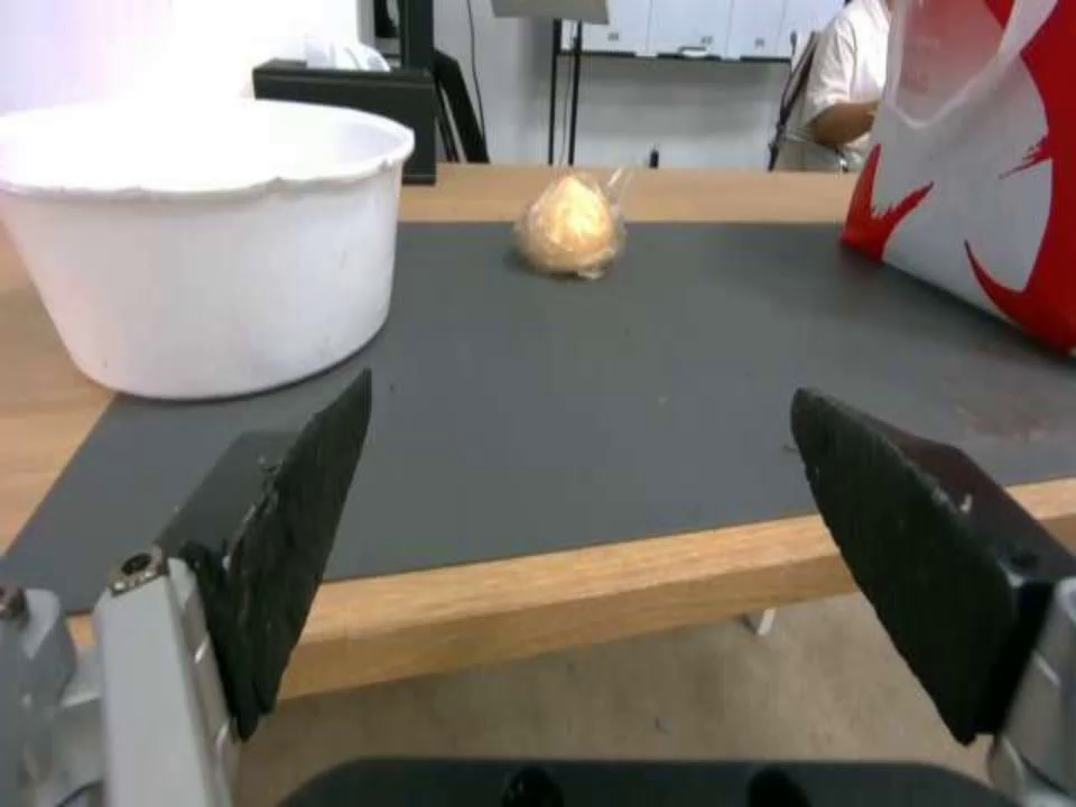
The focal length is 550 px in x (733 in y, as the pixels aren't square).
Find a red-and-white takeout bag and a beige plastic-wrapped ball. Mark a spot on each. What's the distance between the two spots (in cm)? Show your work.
Red-and-white takeout bag: at (988, 168), depth: about 41.9 cm
Beige plastic-wrapped ball: at (571, 228), depth: about 45.6 cm
Gap across the image: about 32.3 cm
Depth gap = 45.6 - 41.9 = 3.7 cm
Distance = sqrt(gap across the image^2 + depth gap^2) = sqrt(32.3^2 + 3.7^2) = 32.5 cm
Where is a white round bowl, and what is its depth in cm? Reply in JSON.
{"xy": [202, 240], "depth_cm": 26.6}
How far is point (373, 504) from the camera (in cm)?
25.8
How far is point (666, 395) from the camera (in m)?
0.347
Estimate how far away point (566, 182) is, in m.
0.470
